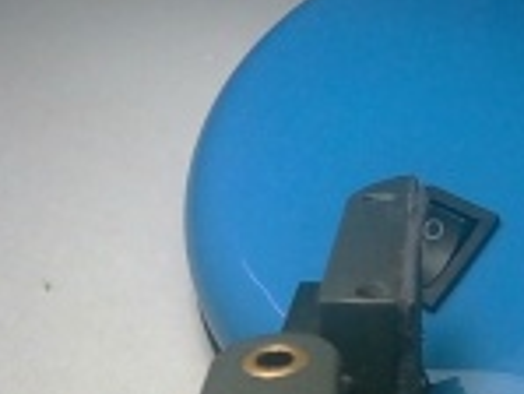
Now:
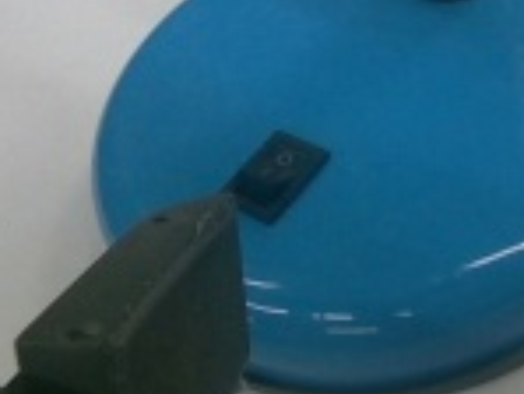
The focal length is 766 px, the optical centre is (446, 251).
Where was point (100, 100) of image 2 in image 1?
[178, 125]
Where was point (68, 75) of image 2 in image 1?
[139, 94]
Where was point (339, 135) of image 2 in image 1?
[503, 194]
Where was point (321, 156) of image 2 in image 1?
[489, 220]
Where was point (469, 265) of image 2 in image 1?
out of view
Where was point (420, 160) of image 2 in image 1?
out of view
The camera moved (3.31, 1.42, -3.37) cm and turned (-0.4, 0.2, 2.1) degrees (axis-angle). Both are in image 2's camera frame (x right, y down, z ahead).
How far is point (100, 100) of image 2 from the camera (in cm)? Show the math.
Same point in image 1: (178, 125)
Lens distortion: small
Corrected for the turn = (178, 125) rotated by (0.4, -0.2, -2.1) degrees = (170, 129)
Disparity in x = 170 − 100 = 70 px
Pixels from centre = 170 − 446 = -276 px
Depth = (focal length × move right − pixels from centre × move ahead) ÷ disparity = (766 × 3.31 − (-276) × (-3.37)) ÷ 70 = (2535.46 − 930.12) ÷ 70 = 1605.34 ÷ 70 = 22.9 cm
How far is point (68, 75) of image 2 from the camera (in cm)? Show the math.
Same point in image 1: (139, 94)
Lens distortion: small
Corrected for the turn = (139, 94) rotated by (0.4, -0.2, -2.1) degrees = (130, 100)
Disparity in x = 130 − 68 = 62 px
Pixels from centre = 130 − 446 = -316 px
Depth = (focal length × move right − pixels from centre × move ahead) ÷ disparity = (766 × 3.31 − (-316) × (-3.37)) ÷ 62 = (2535.46 − 1064.92) ÷ 62 = 1470.54 ÷ 62 = 23.7 cm
